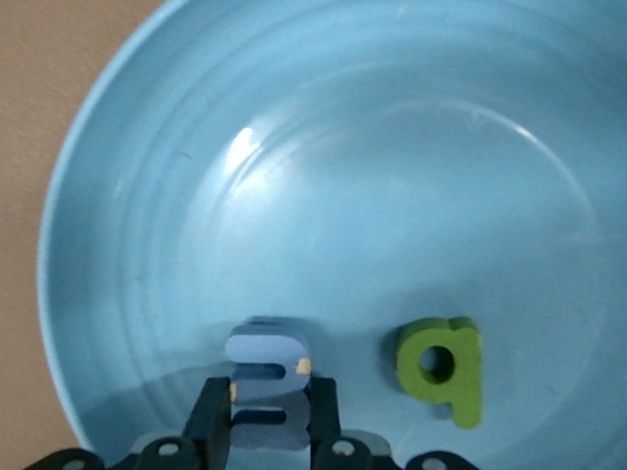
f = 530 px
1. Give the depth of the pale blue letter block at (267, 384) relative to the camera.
about 14.8cm
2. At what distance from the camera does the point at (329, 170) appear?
about 15.2cm
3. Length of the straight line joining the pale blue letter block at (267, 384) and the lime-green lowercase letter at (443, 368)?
about 5.2cm
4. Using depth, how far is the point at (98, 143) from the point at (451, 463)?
about 11.4cm
